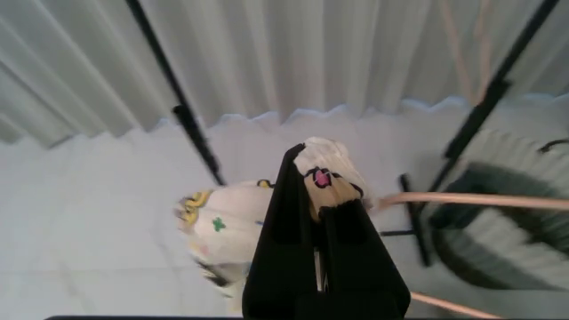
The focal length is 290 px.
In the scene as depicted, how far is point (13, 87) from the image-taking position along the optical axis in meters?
1.371

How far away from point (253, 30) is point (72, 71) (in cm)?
86.7

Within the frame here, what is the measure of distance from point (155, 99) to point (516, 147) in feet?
5.093

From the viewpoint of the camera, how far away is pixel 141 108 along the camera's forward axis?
1.540m

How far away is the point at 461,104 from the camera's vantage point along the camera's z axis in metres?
1.530

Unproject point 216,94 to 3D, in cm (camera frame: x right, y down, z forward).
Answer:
(-34.6, -35.2, 150.2)

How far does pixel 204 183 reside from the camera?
1.417 metres

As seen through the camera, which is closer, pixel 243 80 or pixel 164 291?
pixel 164 291

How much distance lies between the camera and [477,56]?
1.292m

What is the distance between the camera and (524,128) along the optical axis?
56.09 inches

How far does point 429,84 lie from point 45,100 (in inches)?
75.34

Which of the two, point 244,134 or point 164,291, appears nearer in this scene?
point 164,291

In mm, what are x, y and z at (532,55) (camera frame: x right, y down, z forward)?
(1105, -476, 1272)

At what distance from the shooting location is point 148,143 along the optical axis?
5.196ft

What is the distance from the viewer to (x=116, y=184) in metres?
1.459

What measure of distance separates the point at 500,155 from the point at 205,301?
1175 mm

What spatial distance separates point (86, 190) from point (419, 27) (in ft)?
5.602

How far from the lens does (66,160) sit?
5.135ft

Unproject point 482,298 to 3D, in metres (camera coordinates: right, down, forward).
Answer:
(0.724, 0.495, 1.044)

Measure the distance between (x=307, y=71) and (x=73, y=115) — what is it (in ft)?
4.101
